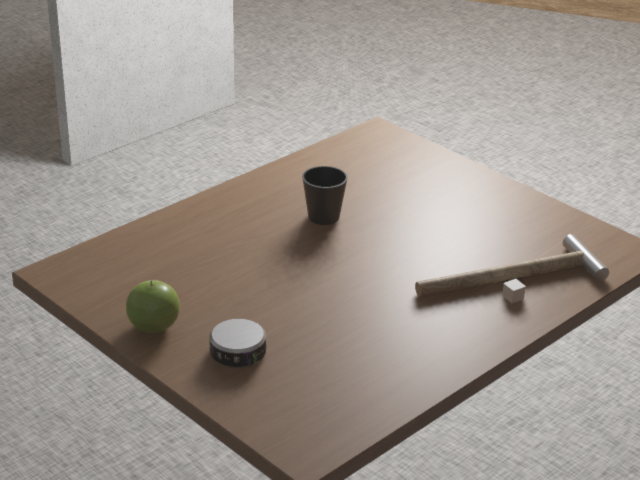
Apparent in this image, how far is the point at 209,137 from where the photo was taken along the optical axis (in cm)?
398.8

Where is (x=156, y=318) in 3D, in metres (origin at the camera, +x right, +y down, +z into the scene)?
(-0.246, 0.118, 1.942)

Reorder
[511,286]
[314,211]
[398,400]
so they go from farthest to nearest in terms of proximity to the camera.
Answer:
1. [314,211]
2. [511,286]
3. [398,400]

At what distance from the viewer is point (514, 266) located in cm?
212.1

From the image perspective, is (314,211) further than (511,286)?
Yes

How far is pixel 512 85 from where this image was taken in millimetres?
4357

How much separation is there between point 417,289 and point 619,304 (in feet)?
4.329

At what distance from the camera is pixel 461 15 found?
192.24 inches

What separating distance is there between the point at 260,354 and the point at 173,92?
7.163ft

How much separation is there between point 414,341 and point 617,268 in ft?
1.365

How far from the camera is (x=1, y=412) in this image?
284.6cm

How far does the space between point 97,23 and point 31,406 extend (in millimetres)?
1271

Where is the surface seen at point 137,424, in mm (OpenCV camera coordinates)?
(-399, 404, 2821)

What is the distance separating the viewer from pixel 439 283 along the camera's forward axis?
6.817 feet

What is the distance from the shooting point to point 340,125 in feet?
13.372

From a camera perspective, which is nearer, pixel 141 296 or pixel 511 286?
pixel 141 296

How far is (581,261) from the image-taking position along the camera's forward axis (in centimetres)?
215.5
